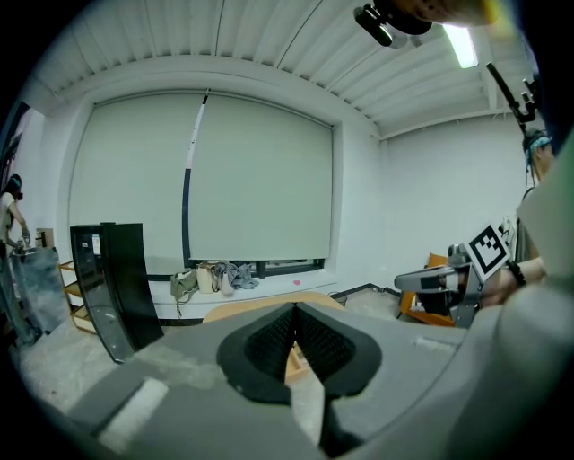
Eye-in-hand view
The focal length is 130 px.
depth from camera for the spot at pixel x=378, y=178 It's 1895 mm away.
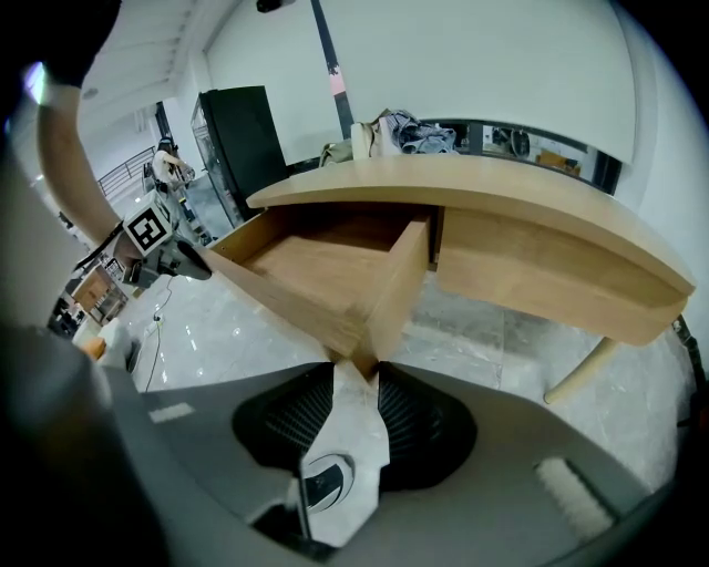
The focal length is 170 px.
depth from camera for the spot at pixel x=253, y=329 It's 618 mm away.
